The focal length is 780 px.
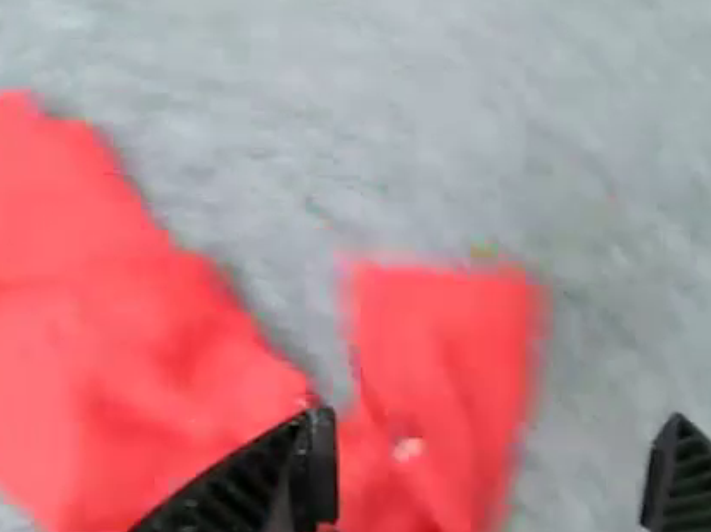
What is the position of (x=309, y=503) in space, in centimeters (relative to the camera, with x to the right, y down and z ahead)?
(-0.7, 3.7, 12.1)

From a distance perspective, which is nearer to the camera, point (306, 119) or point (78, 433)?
point (78, 433)

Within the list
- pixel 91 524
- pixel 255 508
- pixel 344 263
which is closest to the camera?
pixel 255 508

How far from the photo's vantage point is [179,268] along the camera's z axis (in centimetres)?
29.8

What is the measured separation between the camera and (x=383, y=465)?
0.870 ft

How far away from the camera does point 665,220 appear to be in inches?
13.83

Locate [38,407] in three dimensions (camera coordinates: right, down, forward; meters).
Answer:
(-0.107, 0.048, 0.265)

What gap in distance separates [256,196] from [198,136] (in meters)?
0.035

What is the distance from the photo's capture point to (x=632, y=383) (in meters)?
0.332

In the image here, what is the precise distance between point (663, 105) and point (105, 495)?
0.291 meters

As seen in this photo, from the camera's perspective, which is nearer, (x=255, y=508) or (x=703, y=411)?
(x=255, y=508)

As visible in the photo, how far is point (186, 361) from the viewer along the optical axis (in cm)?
27.9

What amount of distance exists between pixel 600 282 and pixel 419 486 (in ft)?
0.434

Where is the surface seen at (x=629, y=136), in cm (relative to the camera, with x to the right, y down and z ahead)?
(12.5, -5.9, 35.8)

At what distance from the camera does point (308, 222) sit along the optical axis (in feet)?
1.071

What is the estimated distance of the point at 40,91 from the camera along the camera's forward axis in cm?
32.1

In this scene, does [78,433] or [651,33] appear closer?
[78,433]

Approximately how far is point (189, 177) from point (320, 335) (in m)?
0.084

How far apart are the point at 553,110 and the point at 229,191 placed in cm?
15.0

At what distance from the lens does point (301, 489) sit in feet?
0.390

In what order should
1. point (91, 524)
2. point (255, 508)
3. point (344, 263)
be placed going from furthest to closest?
point (344, 263), point (91, 524), point (255, 508)

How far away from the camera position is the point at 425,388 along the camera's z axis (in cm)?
27.6

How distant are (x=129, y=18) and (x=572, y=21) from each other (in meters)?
0.197
